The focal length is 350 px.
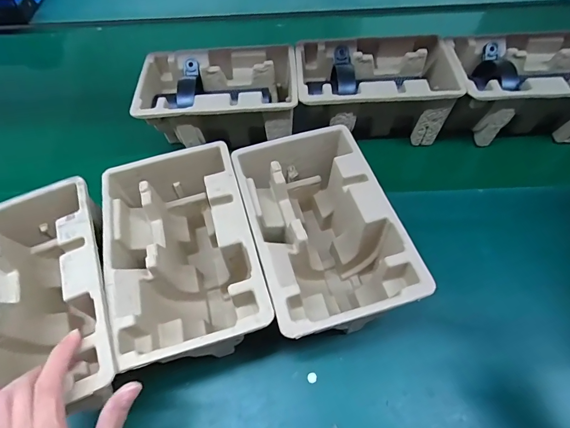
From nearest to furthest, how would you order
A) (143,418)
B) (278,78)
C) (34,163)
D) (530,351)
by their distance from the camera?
1. (143,418)
2. (530,351)
3. (278,78)
4. (34,163)

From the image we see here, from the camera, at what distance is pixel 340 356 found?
1.257ft

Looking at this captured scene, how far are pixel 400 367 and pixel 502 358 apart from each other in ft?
0.426

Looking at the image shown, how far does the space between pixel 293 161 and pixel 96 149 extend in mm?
1507

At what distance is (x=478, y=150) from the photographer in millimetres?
559

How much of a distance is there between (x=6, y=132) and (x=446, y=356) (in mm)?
1830

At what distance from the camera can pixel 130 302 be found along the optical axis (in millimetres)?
325

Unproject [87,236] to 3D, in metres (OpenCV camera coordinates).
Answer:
(-0.193, 0.022, 0.346)

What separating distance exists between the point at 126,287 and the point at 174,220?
12.2cm

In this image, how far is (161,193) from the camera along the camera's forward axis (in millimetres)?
440

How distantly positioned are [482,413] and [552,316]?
5.84 inches

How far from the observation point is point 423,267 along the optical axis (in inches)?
12.71

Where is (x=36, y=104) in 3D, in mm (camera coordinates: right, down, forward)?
(-1061, -466, 1513)

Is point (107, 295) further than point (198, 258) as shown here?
No

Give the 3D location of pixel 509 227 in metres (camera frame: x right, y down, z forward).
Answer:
(0.302, 0.017, 0.473)

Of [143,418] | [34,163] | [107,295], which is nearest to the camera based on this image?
[107,295]

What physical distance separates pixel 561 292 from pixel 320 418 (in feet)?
1.092

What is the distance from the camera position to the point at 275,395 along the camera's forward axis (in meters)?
0.370

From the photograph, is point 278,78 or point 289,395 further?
point 278,78

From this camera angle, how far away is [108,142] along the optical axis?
162.3 cm

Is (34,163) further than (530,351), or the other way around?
(34,163)

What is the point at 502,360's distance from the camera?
407mm

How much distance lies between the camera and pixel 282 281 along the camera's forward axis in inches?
12.75
